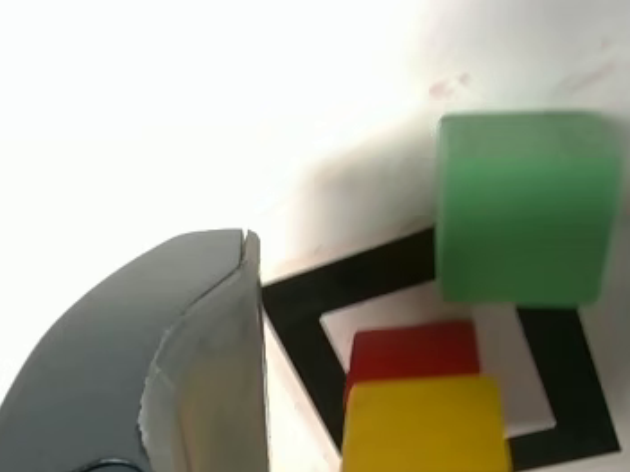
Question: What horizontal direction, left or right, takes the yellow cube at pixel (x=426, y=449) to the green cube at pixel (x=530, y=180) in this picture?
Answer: right

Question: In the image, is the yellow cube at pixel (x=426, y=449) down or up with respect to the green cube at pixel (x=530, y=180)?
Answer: down

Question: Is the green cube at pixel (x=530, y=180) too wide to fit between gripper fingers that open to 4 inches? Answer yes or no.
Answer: no

